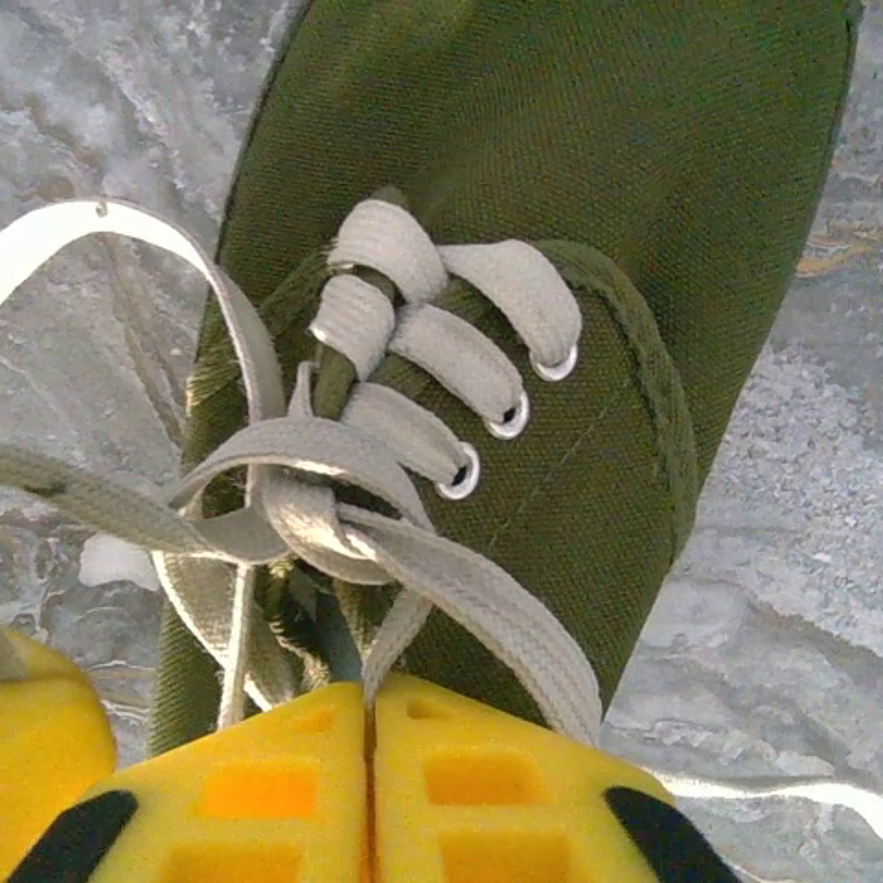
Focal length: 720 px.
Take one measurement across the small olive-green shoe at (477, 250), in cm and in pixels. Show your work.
Real size ≈ 9.6 cm
Endpoints: (242, 156), (752, 360)
Apparent size = sqrt((752 - 242)^2 + (360 - 156)^2) = 549 px
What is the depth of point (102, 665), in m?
0.182
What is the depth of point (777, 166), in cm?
11.0
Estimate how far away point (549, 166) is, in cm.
10.9
